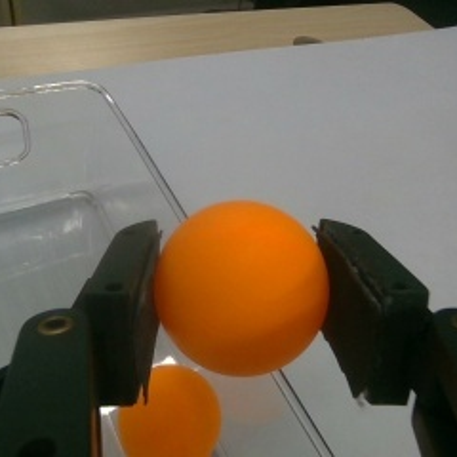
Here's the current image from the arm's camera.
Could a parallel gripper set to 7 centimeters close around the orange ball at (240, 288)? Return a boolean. true
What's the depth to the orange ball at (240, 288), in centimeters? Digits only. 7.0
